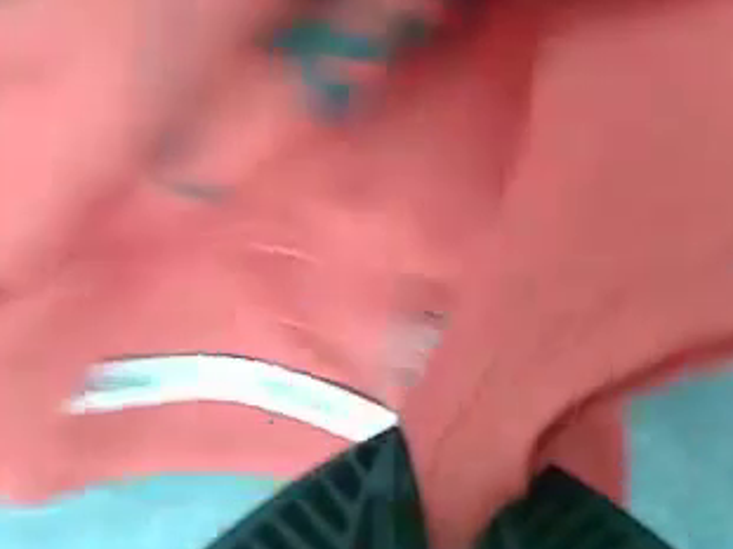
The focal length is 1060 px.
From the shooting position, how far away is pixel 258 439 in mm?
239

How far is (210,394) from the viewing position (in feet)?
0.790

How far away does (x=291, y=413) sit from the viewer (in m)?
0.235

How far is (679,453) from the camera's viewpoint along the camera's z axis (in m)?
0.236

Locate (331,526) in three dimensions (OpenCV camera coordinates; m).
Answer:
(-0.004, 0.027, 0.113)

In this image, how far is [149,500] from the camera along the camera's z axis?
0.267 meters

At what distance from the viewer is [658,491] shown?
9.37 inches

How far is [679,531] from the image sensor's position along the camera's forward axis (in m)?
0.238

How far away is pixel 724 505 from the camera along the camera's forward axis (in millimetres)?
234

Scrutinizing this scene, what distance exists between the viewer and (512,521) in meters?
0.117

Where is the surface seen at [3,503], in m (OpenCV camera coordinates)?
(-0.091, 0.058, 0.283)

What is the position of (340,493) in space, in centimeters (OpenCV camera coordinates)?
(-0.3, 2.4, 11.9)
